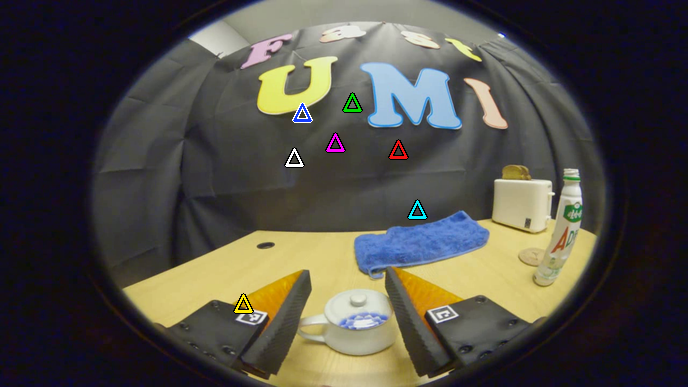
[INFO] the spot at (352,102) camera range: 20.0 in
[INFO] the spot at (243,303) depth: 2.9 in
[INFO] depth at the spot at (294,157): 22.1 in
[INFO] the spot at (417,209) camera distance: 21.5 in
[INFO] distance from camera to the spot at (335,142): 21.2 in
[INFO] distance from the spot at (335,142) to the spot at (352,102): 6.9 in
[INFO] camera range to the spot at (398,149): 20.5 in
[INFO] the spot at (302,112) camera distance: 20.7 in
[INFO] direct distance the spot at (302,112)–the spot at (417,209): 21.7 in
